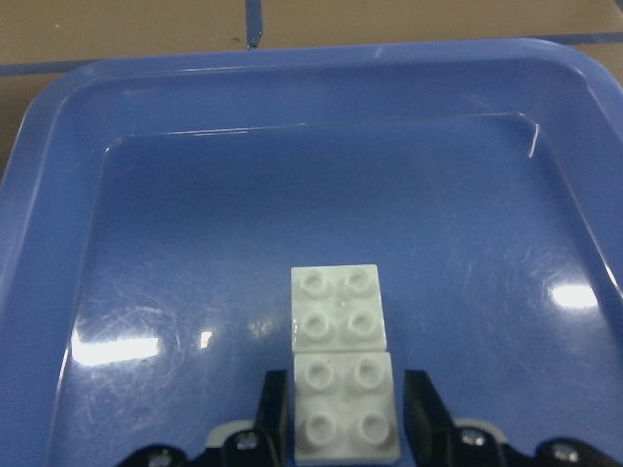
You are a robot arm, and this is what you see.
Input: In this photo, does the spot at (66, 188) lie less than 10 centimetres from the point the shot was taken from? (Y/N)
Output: N
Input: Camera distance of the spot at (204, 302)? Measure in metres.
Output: 0.19
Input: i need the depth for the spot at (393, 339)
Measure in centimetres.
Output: 18
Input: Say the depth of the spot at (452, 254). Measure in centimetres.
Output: 20
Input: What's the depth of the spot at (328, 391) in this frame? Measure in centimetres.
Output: 15
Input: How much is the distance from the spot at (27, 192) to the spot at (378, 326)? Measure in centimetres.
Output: 14
